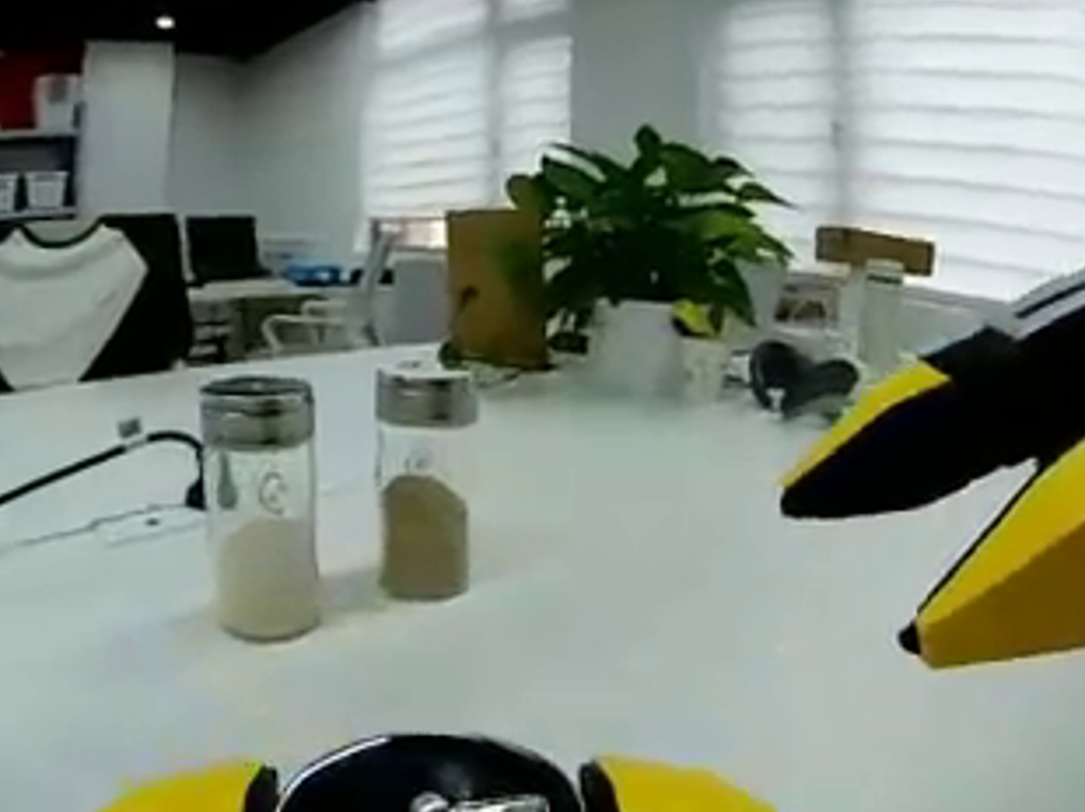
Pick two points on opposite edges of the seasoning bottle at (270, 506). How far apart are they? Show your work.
Real size ≈ 5.1 cm
Opposite edges: (206, 508), (311, 506)
Size in pixels = √((311 - 206)² + (508 - 506)²) = 105 px
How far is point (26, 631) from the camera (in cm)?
33.2
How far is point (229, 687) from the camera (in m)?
0.306
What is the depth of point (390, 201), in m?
4.158
